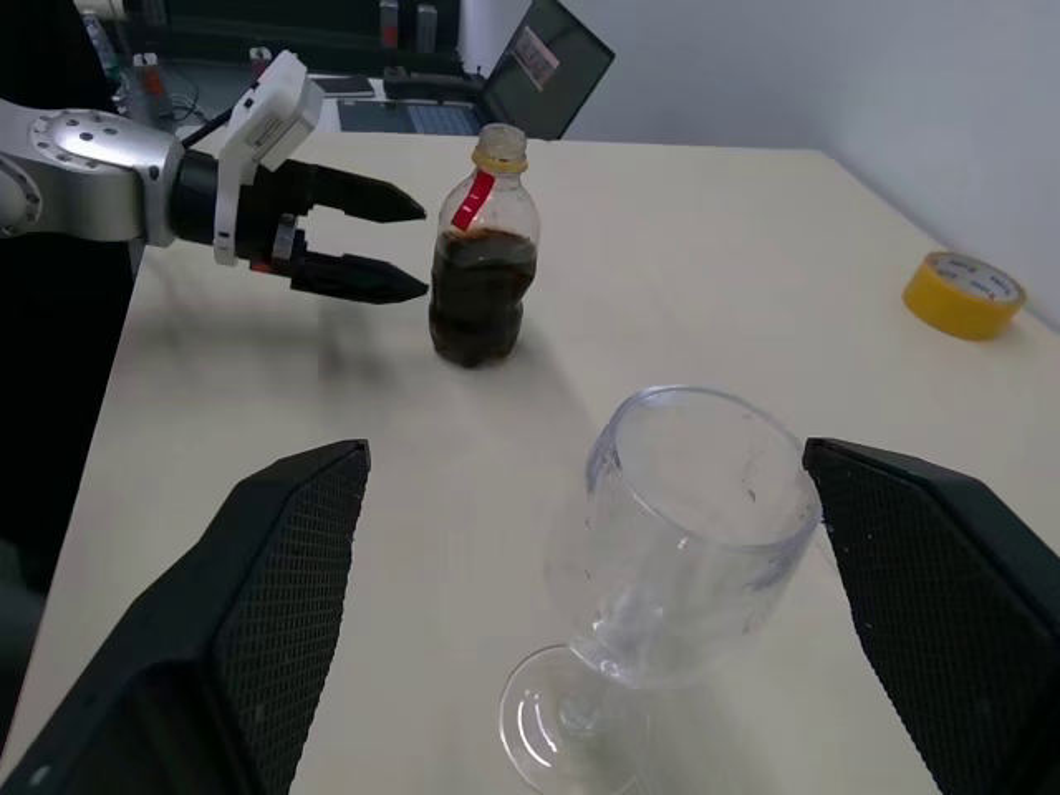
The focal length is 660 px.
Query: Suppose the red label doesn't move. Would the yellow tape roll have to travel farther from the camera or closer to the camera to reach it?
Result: closer
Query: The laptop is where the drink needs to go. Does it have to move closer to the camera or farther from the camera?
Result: farther
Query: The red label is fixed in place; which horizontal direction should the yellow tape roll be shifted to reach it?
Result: left
